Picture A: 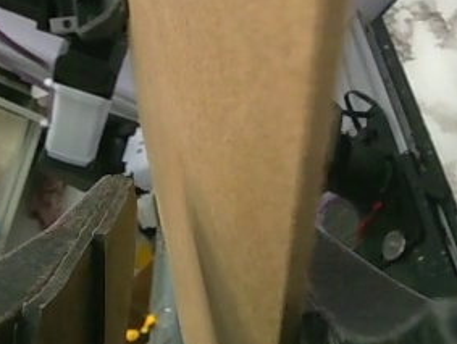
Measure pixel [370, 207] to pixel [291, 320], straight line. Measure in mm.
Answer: 634 millimeters
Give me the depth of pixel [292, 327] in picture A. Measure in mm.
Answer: 62 millimeters
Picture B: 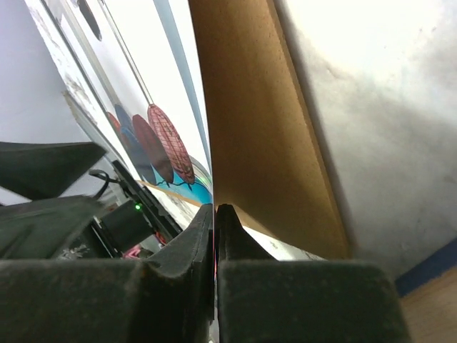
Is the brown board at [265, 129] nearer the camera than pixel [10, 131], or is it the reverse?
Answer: the brown board at [265, 129]
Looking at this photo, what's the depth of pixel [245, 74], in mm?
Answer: 98 millimeters
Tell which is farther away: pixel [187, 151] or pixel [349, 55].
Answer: pixel [187, 151]
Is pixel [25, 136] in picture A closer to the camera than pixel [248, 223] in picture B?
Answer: no
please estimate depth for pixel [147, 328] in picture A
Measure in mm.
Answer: 1097 millimeters
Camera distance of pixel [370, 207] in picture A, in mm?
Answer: 683 millimeters
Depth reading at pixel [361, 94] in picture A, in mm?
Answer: 777 millimeters
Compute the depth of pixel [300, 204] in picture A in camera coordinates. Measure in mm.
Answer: 65 millimeters
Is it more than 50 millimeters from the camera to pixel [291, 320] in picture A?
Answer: yes
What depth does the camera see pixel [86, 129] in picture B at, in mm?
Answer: 532 millimeters
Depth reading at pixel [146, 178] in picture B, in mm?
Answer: 311 millimeters
